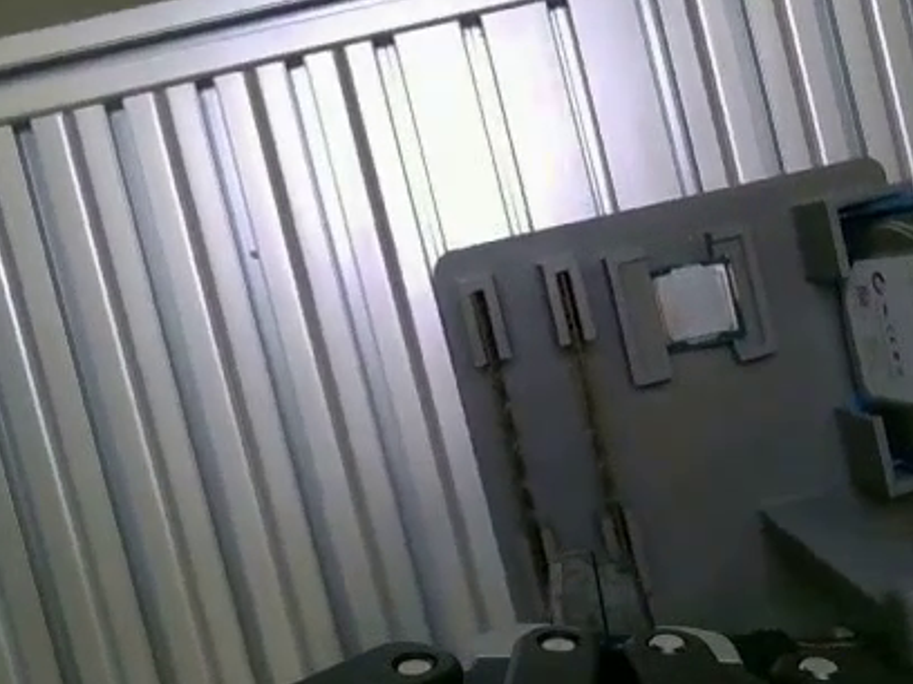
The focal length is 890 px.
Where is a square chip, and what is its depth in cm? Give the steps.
Pixel: (690, 302)
Edge pixels: (689, 267), (705, 343)
Size in pixels = √((705 - 689)² + (343 - 267)²) = 78 px
True size ≈ 3.4 cm
Distance from the camera = focal length × true size / size in pixels = 890 × 3.4 / 78 = 38.8 cm
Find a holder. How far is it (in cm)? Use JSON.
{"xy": [708, 454], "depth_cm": 39.0}
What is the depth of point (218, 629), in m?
0.385
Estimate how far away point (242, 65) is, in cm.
38.1
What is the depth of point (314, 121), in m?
0.385
